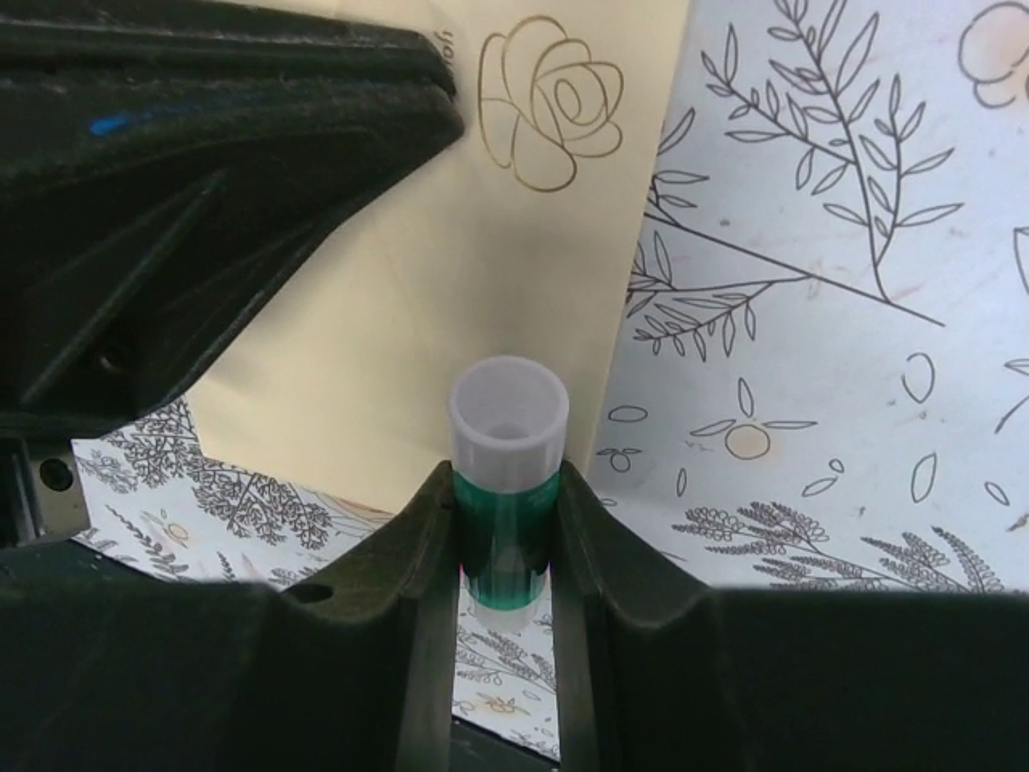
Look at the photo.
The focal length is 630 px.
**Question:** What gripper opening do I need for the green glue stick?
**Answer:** 17 mm or so.

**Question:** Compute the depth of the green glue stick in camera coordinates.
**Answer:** About 103 mm.

